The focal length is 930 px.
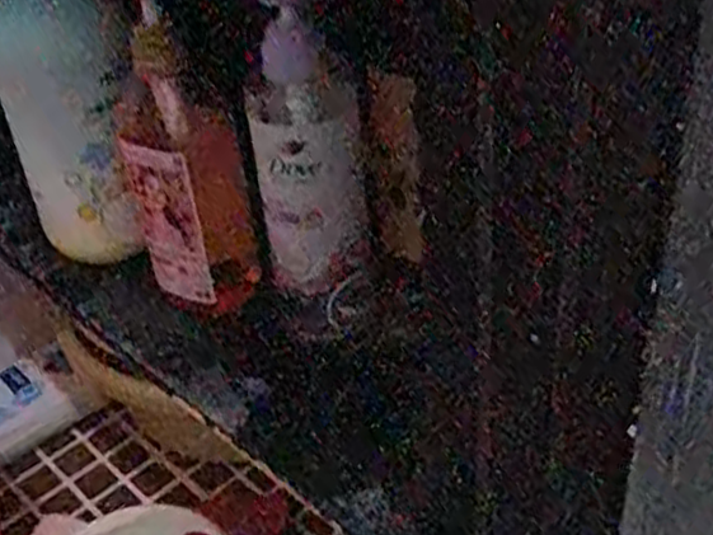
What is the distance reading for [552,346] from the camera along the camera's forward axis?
735 millimetres

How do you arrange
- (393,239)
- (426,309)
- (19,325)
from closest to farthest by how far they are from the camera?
(393,239)
(426,309)
(19,325)

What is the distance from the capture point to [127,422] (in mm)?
993

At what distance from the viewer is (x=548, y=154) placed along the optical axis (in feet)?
2.131

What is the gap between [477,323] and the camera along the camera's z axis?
704 mm

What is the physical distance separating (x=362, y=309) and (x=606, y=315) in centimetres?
21.3

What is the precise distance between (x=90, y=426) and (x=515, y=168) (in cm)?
58.8

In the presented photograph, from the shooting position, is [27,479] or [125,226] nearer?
[125,226]

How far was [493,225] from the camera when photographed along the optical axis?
0.664 meters

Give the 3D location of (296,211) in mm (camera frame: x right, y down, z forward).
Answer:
(-35, -33, 542)

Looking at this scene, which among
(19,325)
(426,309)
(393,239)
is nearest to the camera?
(393,239)

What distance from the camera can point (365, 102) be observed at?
524 mm

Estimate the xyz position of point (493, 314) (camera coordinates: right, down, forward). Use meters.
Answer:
(0.104, 0.036, 0.706)

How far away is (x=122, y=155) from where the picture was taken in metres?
0.620

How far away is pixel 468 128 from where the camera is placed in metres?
0.600

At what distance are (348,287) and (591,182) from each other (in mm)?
200

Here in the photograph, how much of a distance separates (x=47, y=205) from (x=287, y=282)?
273 mm

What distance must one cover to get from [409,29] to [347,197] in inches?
4.06

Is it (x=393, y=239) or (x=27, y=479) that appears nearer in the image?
(x=393, y=239)

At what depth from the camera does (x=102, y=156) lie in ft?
2.024

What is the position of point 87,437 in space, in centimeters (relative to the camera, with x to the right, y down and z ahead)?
(-29.3, 18.5, 100.8)

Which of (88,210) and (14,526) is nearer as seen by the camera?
(88,210)

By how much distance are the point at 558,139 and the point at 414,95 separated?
13.9cm
